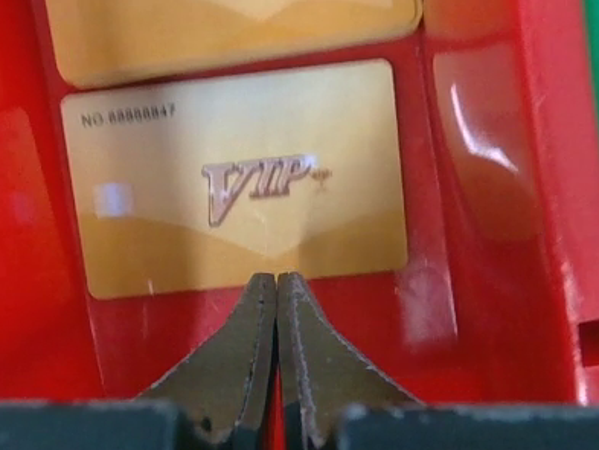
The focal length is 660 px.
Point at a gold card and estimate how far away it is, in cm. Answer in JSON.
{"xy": [240, 180], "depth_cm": 17.0}
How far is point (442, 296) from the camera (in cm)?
17.2
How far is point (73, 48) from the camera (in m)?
0.159
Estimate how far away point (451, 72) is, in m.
0.138
